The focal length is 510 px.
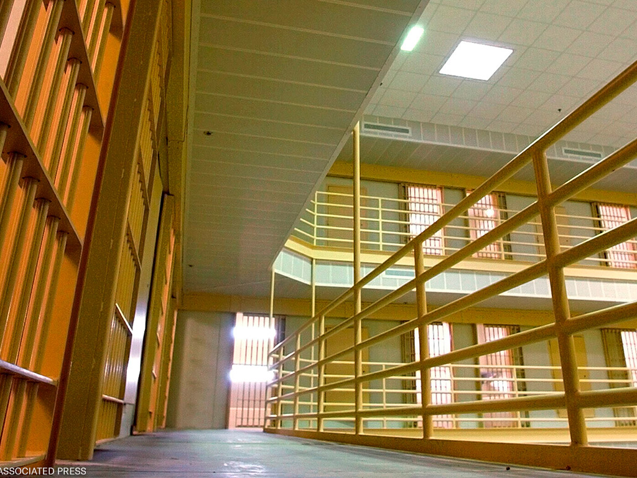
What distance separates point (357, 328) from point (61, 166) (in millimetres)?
2556

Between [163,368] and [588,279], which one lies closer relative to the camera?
[163,368]

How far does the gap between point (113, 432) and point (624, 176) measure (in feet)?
41.0

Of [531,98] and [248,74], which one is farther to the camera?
[531,98]

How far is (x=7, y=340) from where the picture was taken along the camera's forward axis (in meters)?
1.26

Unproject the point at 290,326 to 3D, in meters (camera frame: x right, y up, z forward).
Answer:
(-0.59, -1.85, 10.75)

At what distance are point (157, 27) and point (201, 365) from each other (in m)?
8.90

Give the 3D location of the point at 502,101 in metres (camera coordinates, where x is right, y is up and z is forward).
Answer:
(3.58, 2.67, 9.82)

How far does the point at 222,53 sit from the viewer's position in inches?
138

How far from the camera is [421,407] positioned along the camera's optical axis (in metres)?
2.56

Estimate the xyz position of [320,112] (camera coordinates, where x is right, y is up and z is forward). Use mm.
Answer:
(18, 1031, 4145)

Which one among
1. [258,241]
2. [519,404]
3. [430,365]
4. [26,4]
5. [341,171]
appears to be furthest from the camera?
[341,171]

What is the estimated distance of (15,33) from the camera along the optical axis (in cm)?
107

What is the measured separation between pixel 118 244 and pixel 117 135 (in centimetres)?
44

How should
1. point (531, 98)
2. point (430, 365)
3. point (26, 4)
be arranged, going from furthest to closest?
point (531, 98), point (430, 365), point (26, 4)

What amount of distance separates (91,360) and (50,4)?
1248 mm

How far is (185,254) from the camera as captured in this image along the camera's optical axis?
7655mm

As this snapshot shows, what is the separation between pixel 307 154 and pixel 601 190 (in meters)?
10.8

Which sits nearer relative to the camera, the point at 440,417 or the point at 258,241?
the point at 258,241

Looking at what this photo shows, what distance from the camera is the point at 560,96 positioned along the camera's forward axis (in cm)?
965

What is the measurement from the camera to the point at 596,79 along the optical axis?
29.9 feet

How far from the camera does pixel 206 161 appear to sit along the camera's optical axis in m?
4.92

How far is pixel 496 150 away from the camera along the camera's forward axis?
1085 centimetres
